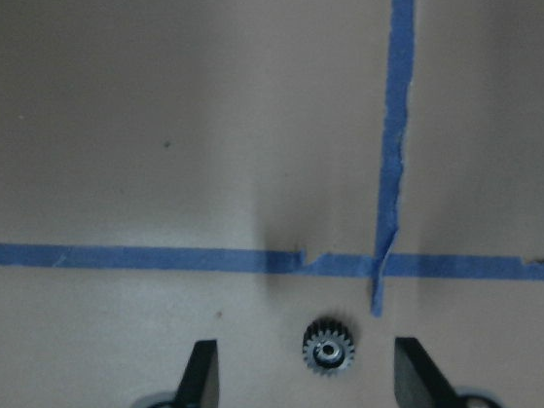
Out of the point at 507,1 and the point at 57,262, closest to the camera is the point at 507,1.
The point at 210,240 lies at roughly nineteen centimetres from the camera.
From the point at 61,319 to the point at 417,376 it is sixteen centimetres.
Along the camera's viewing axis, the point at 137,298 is twenty centimetres out.
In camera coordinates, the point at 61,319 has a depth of twenty centimetres.
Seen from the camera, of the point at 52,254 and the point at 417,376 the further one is the point at 52,254.
